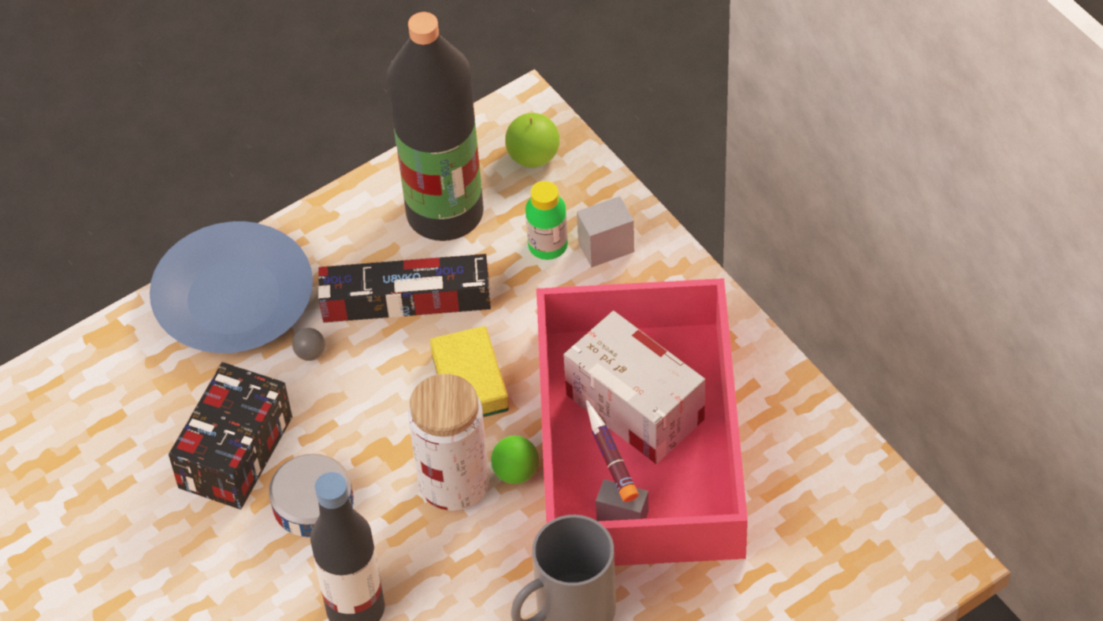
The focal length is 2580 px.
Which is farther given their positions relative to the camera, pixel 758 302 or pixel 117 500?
pixel 758 302

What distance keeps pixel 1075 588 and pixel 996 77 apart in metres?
0.768

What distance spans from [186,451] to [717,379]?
56.5 centimetres

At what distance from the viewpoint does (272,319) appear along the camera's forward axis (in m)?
2.811

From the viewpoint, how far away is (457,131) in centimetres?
273.4

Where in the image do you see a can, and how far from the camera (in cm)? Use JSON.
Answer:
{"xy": [300, 492], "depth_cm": 264.6}

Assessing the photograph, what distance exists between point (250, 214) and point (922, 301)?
113.2cm

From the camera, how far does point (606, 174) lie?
2.921 metres

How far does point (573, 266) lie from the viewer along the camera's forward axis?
2846 mm

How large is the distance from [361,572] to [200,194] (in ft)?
4.779

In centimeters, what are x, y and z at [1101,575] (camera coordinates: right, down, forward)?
(66.4, 32.0, 311.7)

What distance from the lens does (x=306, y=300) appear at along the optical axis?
2804 mm

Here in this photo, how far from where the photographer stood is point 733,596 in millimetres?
2596

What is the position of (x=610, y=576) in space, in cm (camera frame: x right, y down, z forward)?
(5.8, 25.9, 251.3)

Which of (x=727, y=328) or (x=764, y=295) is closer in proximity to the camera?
(x=727, y=328)

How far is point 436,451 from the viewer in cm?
257.2

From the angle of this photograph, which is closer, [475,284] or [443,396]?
[443,396]

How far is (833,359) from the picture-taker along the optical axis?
136.62 inches
